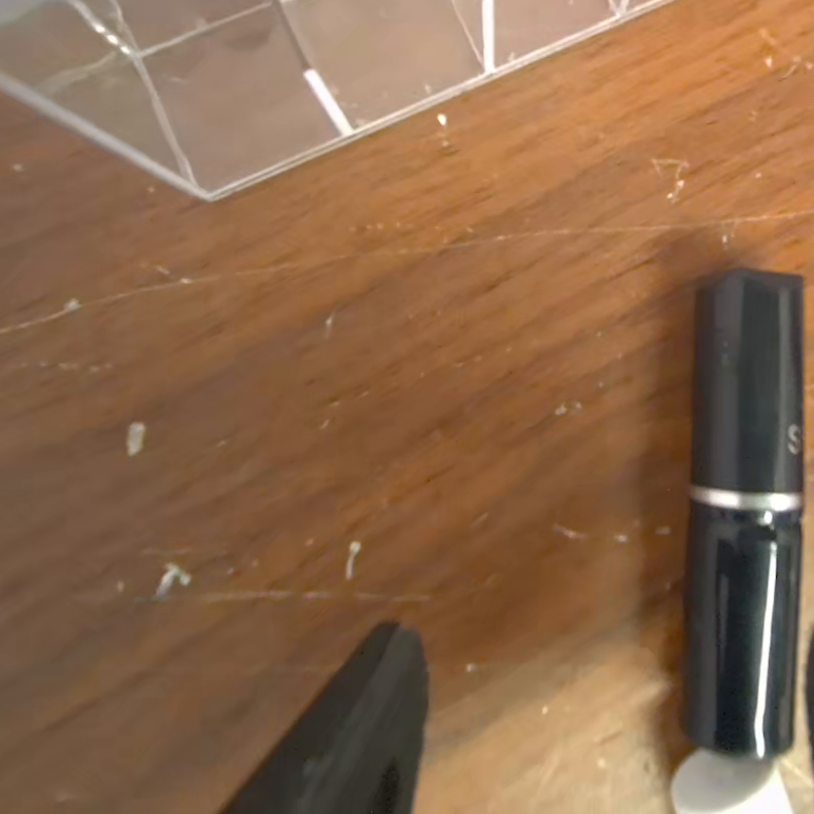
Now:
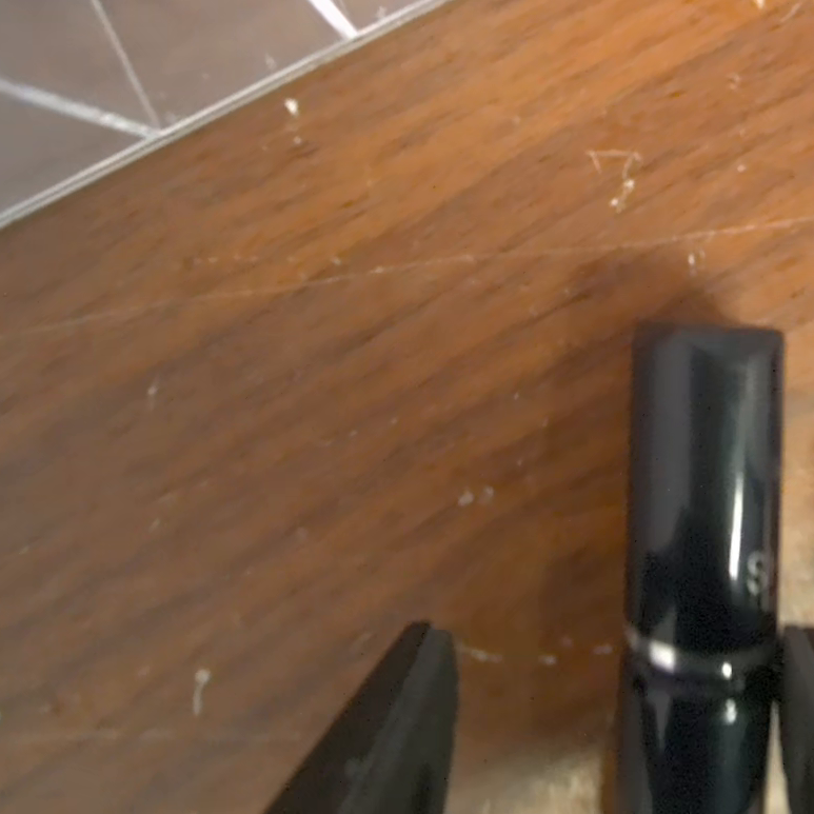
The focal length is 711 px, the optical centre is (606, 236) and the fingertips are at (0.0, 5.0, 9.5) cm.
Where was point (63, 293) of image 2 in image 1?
[266, 246]
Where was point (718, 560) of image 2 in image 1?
[768, 428]
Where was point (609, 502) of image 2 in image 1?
[669, 415]
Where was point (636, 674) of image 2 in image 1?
[706, 519]
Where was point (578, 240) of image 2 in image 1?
[644, 222]
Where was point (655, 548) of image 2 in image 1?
[717, 423]
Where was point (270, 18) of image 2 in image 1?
[435, 55]
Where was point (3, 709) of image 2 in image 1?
[195, 572]
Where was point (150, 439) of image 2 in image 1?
[325, 359]
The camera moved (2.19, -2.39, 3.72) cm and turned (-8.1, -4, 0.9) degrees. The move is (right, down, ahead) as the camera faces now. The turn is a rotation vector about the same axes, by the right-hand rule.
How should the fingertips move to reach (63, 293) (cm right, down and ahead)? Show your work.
Match in image 1: (266, 246)
Lens distortion: small
Without the rotation = (266, 246) rotated by (8.1, 4, -0.9) degrees = (322, 151)
Shift in x = 322 - 63 = 259 px
Pixels from centre = 322 - 606 = -284 px
Depth = (focal length * move right - pixels from centre * move ahead) / shift = (711 * 2.19 - (-284) * 3.72) / 259 = (1557.09 - (-1056.48)) / 259 = 2613.57 / 259 = 10.1 cm
Right of the camera = (x - centre x) * depth / focal length = (63 - 606) * 10.1 / 711 = -7.7 cm
Down from the camera = (y - centre y) * depth / focal length = (293 - 236) * 10.1 / 711 = 0.8 cm
Offset = (right, down, depth) - fingertips = (-7.7, 0.8, 10.1) - (0.0, 5.0, 9.5) = (-7.7, -4.2, 0.6) cm
Would the fingertips close on that exact spot? no
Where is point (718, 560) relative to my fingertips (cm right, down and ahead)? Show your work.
Match in image 1: (768, 428)
Lens distortion: small
Without the rotation = (768, 428) rotated by (8.1, 4, -0.9) degrees = (818, 323)
Shift in y = 323 - 560 = -237 px
Pixels from centre = 323 - 236 = 87 px
Depth = (focal length * move down - pixels from centre * move ahead) / shift = (711 * (-2.39) - 87 * 3.72) / (-237) = (-1699.29 - 323.64) / (-237) = -2022.93 / (-237) = 8.5 cm
Right of the camera ~ 1.3 cm
Down from the camera ~ 3.6 cm
Offset = (right, down, depth) - fingertips = (1.3, 3.6, 8.5) - (0.0, 5.0, 9.5) = (1.3, -1.4, -1.0) cm
Would the fingertips close on that exact spot? maybe
